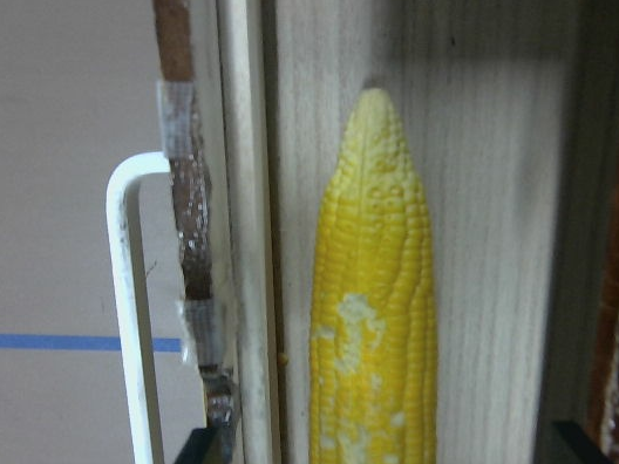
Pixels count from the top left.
Length of the straight line joining the spot at (11, 217) and the spot at (317, 332), in centimeters? Roughly is fine.
25 cm

Could you estimate how far the spot at (317, 332) is from the camera, in centimeters? Roughly is fine.
19 cm

Is the spot at (109, 387) more in the foreground than the spot at (374, 141)? True or false?
false

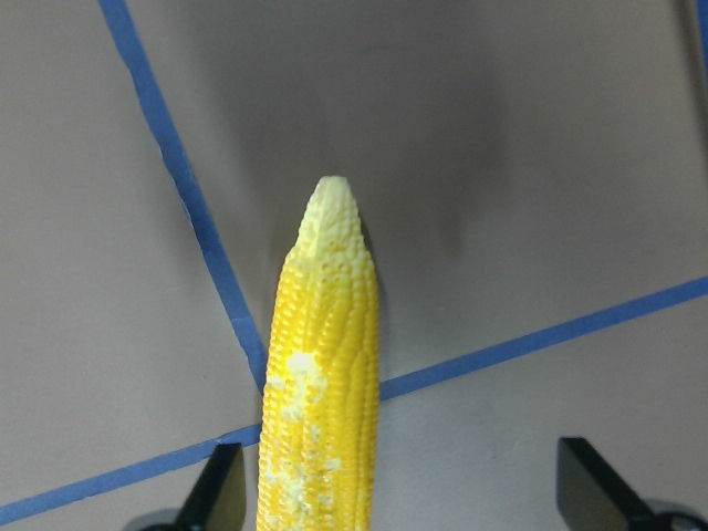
Length of the straight line joining the spot at (523, 42) and the spot at (625, 285), in centimeters? Roughly is fine.
12 cm

Could you estimate how far the spot at (225, 52) is from the camera, in centimeters? Roughly is fine.
21 cm

Is the spot at (625, 285) more in the foreground than the spot at (291, 83)? True or false?
false

